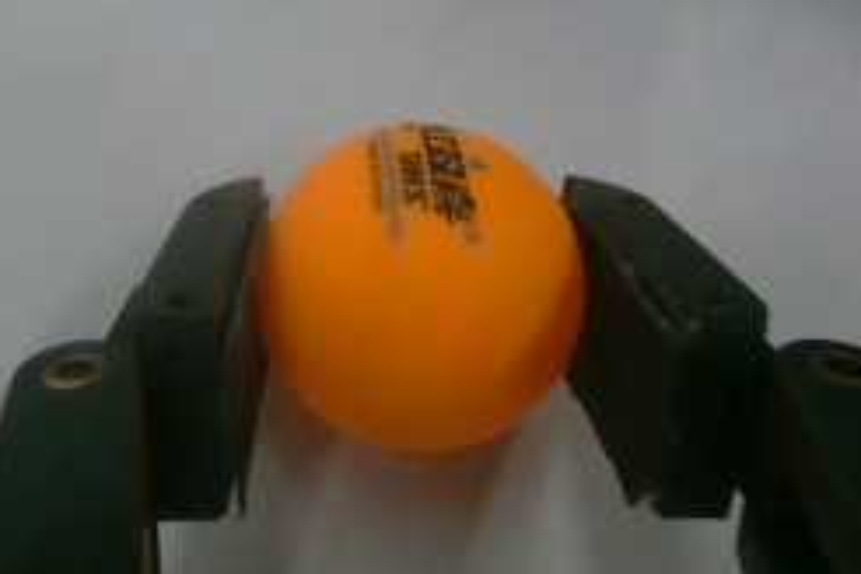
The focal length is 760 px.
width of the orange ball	1.3 in
